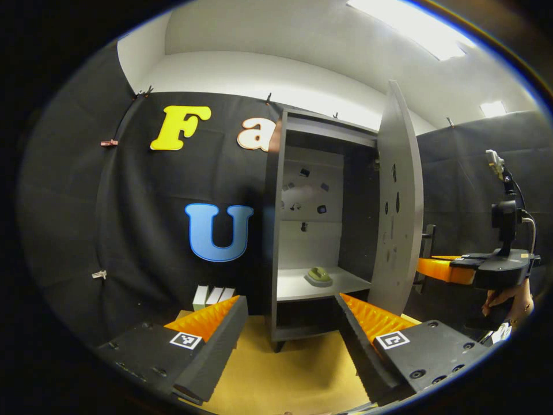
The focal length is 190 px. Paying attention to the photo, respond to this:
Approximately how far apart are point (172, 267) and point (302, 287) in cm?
64.9

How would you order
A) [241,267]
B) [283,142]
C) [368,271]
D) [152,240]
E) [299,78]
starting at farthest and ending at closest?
[299,78], [241,267], [152,240], [368,271], [283,142]

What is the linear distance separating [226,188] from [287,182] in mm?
308

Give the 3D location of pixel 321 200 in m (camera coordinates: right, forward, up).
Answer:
(0.210, 0.836, 0.038)

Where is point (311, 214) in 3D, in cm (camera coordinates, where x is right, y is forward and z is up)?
(15.8, 82.4, -3.7)

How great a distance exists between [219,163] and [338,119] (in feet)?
2.002

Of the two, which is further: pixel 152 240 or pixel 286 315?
pixel 152 240

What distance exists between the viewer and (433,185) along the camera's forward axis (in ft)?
2.622

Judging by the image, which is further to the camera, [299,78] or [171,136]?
[299,78]

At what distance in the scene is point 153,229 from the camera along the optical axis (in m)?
0.748

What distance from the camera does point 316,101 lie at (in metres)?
1.125

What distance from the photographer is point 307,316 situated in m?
0.606

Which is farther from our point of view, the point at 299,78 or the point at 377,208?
the point at 299,78

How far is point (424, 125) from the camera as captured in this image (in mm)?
1529

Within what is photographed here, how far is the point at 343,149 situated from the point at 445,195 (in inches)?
27.76

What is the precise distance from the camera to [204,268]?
32.89 inches

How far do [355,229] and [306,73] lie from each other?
1.438m

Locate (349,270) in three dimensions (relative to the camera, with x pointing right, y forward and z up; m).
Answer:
(0.317, 0.722, -0.313)

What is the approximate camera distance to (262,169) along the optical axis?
3.183ft

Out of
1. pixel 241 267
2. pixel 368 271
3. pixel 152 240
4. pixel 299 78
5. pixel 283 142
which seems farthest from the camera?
pixel 299 78

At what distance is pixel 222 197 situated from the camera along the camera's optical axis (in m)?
0.883

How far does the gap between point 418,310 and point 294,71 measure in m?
2.089

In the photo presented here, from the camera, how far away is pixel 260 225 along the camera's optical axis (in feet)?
3.128
